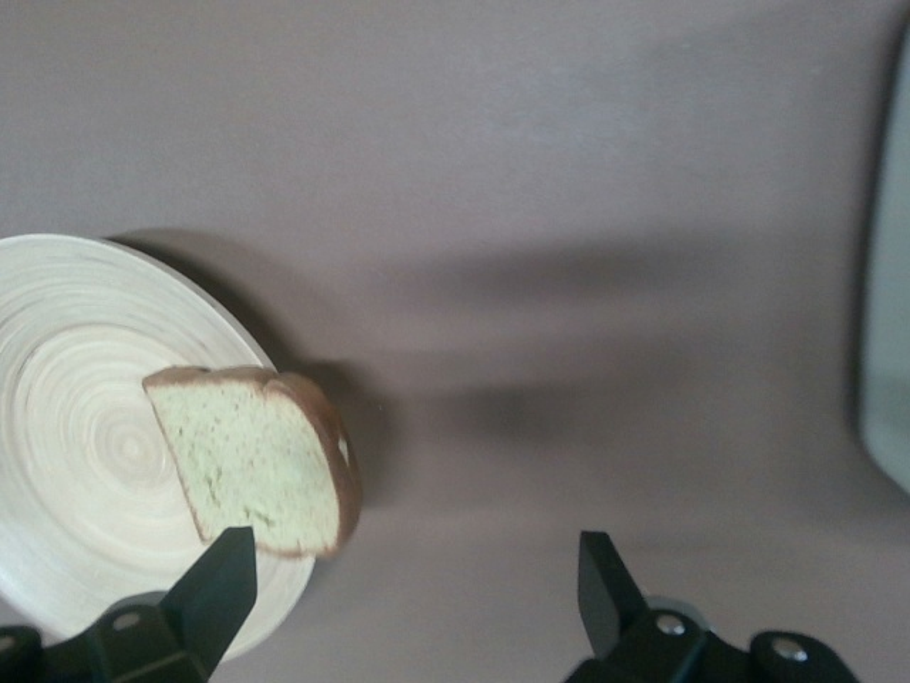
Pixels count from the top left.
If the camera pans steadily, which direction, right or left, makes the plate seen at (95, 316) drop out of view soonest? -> right
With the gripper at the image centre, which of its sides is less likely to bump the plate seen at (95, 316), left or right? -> right
